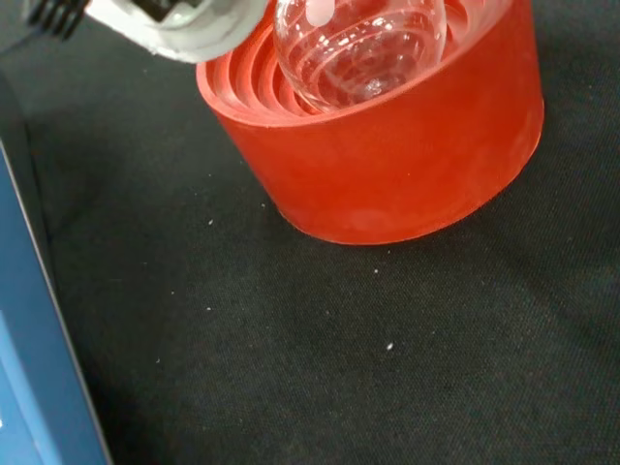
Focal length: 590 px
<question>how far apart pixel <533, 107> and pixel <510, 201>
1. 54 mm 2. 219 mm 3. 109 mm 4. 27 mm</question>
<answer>4</answer>
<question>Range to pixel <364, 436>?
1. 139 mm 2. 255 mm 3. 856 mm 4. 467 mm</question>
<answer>1</answer>
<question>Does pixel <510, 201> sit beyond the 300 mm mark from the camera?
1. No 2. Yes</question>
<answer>1</answer>
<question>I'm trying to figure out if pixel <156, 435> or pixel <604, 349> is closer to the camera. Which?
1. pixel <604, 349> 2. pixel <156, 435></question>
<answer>1</answer>
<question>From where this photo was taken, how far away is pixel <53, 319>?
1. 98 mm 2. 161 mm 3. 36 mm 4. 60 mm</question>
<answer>2</answer>
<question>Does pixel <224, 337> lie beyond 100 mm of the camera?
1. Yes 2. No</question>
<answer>1</answer>
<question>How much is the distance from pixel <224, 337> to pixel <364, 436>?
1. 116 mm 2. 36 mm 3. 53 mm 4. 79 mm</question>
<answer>3</answer>
